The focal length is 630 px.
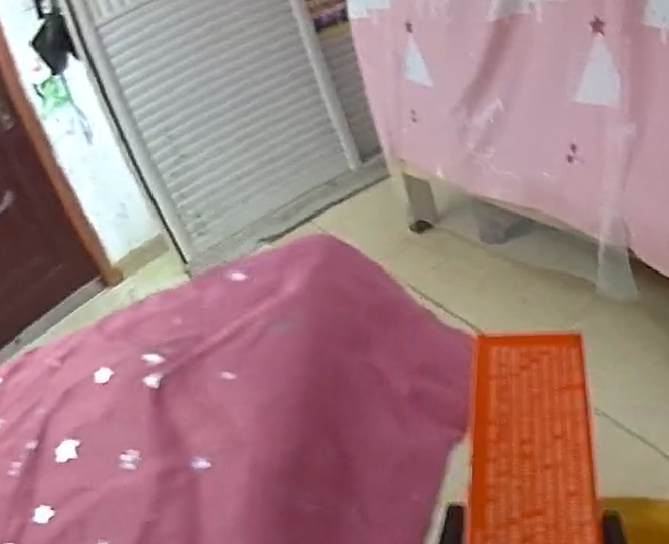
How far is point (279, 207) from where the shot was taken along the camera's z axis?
2409 mm

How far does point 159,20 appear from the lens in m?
1.999

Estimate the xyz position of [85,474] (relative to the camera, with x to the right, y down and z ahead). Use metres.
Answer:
(-0.112, 0.079, 0.247)

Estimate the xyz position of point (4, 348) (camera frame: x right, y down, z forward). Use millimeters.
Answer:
(-1602, 267, 2679)

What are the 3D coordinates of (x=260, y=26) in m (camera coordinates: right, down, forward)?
(-0.311, -0.874, 2.139)

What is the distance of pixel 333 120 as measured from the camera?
7.741ft

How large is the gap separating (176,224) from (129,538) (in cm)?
214.1

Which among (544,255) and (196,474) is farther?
(544,255)

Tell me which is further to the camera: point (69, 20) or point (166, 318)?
point (69, 20)

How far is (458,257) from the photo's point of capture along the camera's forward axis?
1.758 metres

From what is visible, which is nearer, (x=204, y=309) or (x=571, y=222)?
(x=204, y=309)

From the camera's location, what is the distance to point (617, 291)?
1.129 m

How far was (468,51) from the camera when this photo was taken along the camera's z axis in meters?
1.354

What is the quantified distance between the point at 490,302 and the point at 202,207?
1.208m

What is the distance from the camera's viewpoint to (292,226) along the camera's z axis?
2412 mm

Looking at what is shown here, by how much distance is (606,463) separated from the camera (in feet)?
3.239

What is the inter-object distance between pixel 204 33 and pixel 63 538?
211.2 centimetres

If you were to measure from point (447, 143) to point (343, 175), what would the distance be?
95.3 cm

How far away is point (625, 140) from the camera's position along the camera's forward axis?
1.029 m

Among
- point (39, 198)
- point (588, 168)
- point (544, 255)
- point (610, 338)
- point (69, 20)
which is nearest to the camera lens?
point (588, 168)

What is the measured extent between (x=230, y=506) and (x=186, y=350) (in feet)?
0.364

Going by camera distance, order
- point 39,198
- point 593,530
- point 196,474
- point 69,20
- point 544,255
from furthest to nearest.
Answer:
1. point 39,198
2. point 69,20
3. point 544,255
4. point 196,474
5. point 593,530

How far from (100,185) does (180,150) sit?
2.226ft
